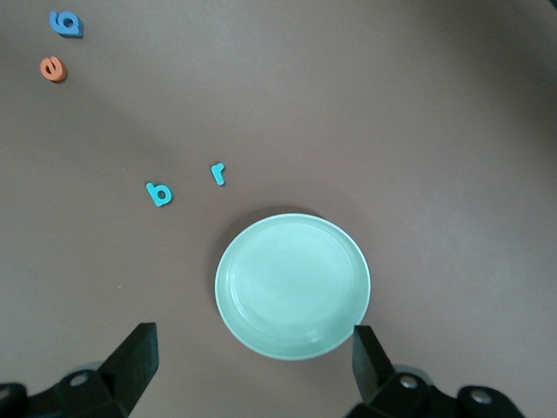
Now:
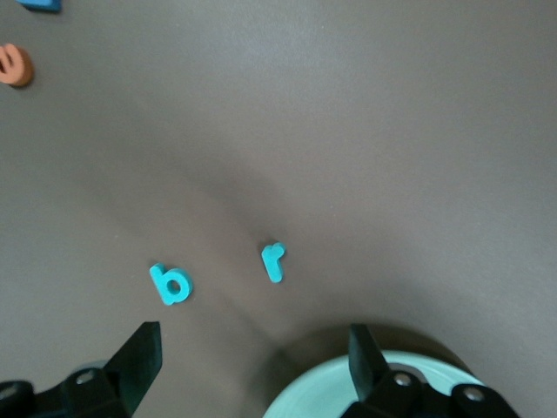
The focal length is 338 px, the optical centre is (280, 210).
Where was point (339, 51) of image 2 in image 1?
[242, 54]
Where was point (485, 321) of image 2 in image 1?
[336, 195]
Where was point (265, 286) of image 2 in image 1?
[214, 188]
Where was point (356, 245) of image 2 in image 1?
[262, 159]
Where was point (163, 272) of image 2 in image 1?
[154, 186]
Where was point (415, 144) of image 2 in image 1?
[287, 101]
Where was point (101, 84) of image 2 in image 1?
[109, 78]
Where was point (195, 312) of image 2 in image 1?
[175, 209]
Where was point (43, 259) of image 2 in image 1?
[77, 187]
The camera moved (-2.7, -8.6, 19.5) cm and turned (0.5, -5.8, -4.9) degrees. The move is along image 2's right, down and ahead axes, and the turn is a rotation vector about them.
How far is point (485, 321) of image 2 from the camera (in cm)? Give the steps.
In image 1: (336, 195)
Lens distortion: small
With the camera's turn undone = (336, 195) rotated by (-0.5, 5.8, 4.9) degrees = (373, 204)
Disparity in y = 204 - 321 = -117 px
Pixels from centre = 204 - 210 = -6 px
Depth = (focal length * move down - pixels from centre * move ahead) / disparity = (338 * (-8.6) - (-6) * 19.5) / (-117) = (-2906.8 - (-117)) / (-117) = -2789.8 / (-117) = 23.8 cm
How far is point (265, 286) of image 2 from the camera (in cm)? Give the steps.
In image 1: (214, 188)
Lens distortion: small
With the camera's turn undone = (214, 188) rotated by (-0.5, 5.8, 4.9) degrees = (251, 187)
Disparity in y = 187 - 286 = -99 px
Pixels from centre = 187 - 210 = -23 px
Depth = (focal length * move down - pixels from centre * move ahead) / disparity = (338 * (-8.6) - (-23) * 19.5) / (-99) = (-2906.8 - (-448.5)) / (-99) = -2458.3 / (-99) = 24.8 cm
